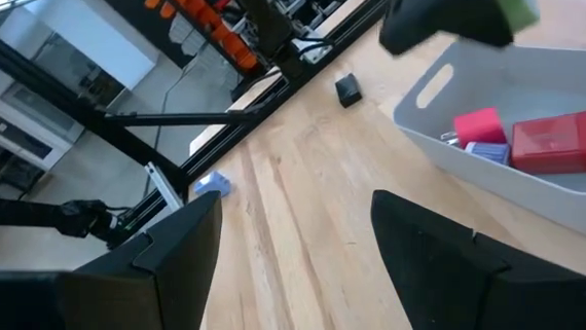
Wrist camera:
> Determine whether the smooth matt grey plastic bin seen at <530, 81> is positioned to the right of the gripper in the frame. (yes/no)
Yes
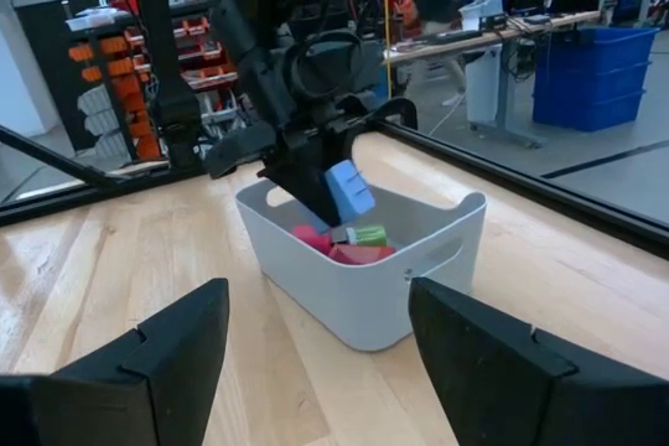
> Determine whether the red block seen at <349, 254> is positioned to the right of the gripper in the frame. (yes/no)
Yes
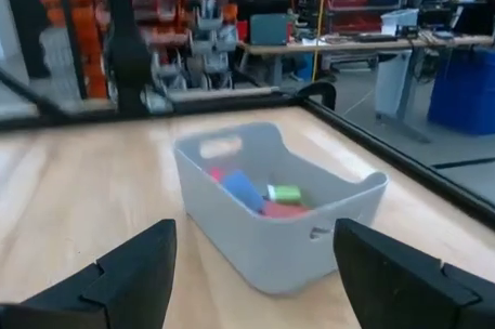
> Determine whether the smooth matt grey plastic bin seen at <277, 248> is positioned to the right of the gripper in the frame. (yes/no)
Yes
